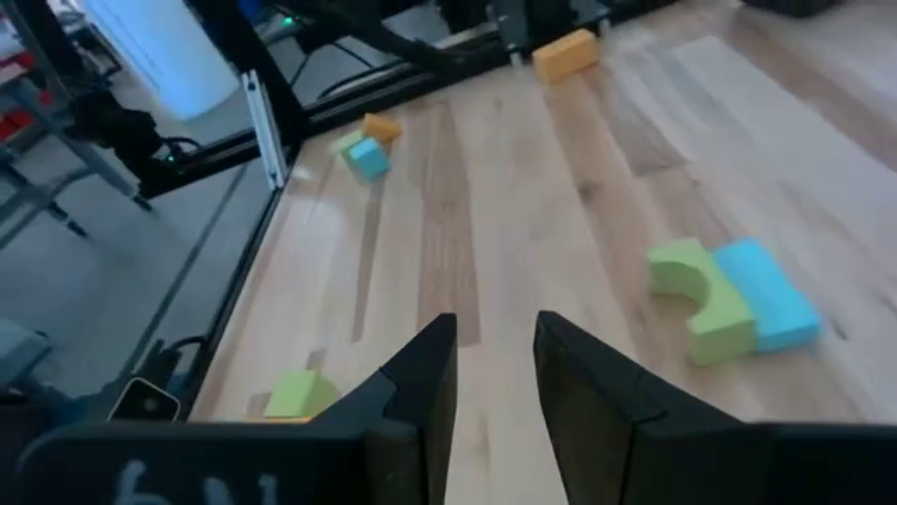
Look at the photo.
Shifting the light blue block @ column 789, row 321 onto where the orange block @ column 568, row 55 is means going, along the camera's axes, 3.8 cm to the left, 24.6 cm up and 27.2 cm forward.
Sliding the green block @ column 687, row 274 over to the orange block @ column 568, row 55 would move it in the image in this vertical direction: up.
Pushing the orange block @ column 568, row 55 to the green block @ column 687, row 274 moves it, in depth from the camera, closer
